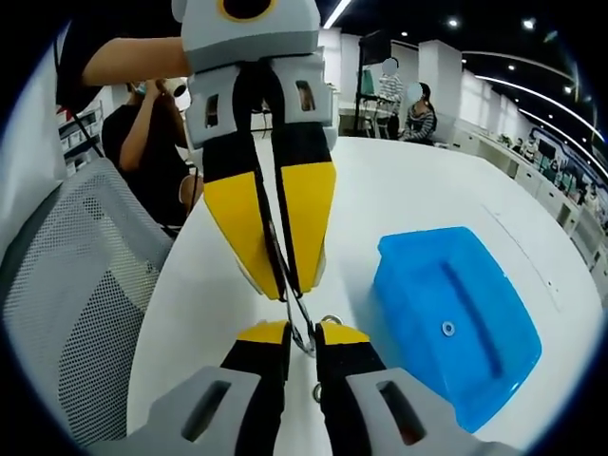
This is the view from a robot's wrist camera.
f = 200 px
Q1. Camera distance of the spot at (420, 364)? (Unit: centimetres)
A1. Around 10cm

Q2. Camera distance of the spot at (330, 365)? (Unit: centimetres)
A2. Around 6cm

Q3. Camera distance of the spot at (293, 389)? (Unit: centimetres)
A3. Around 11cm

